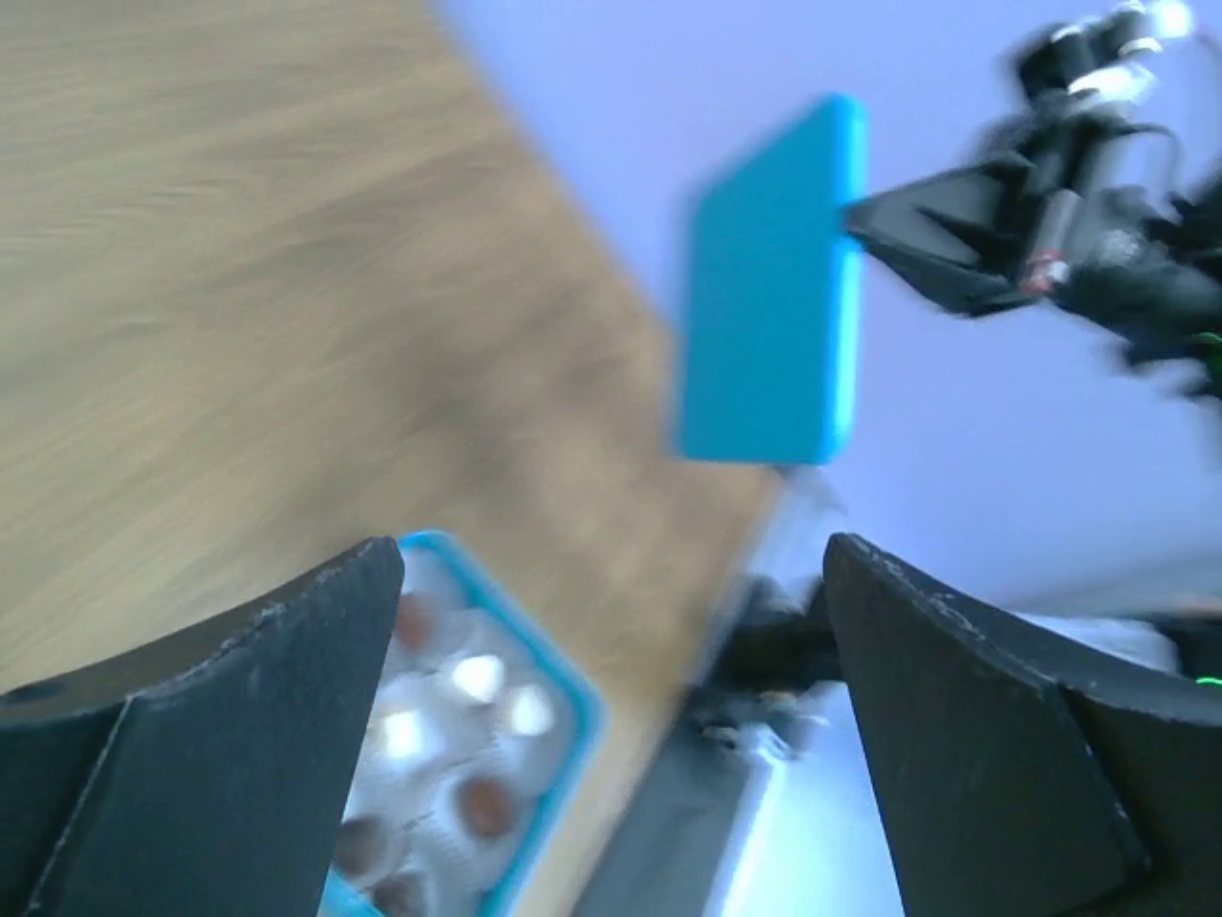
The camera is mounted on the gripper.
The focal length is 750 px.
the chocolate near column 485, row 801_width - 3.5 cm
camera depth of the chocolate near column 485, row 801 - 46.4 cm
